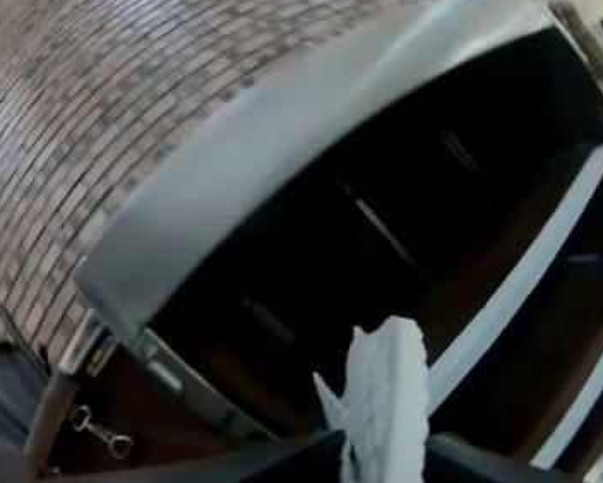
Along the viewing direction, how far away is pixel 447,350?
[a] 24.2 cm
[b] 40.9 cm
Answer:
[a] 24.2 cm
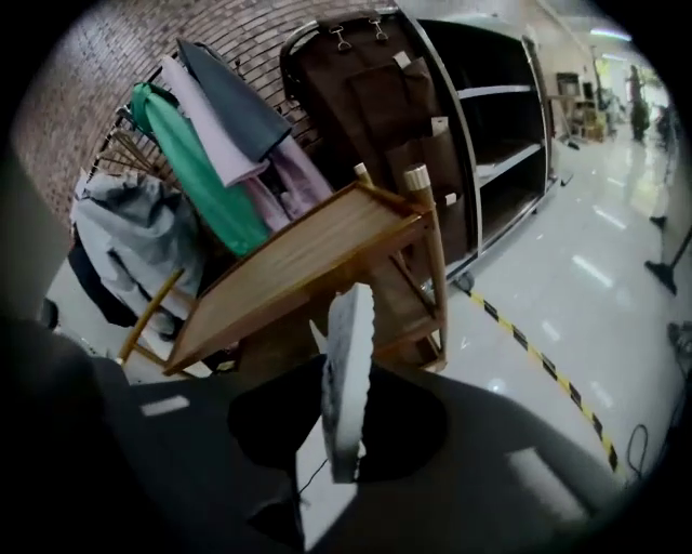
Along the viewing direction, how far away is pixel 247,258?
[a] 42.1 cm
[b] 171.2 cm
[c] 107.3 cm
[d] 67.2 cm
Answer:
[a] 42.1 cm
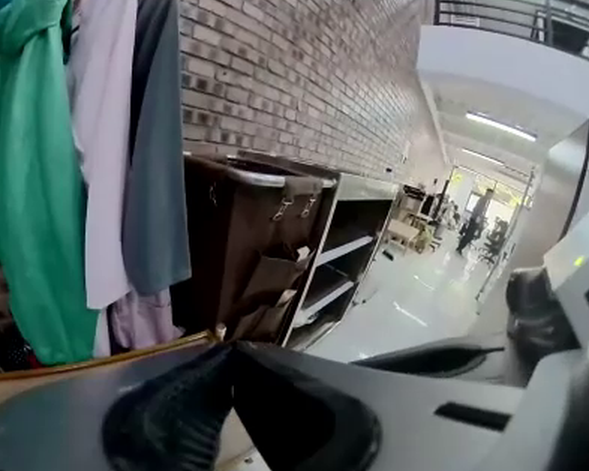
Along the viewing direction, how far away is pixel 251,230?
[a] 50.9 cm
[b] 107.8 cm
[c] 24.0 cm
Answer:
[a] 50.9 cm
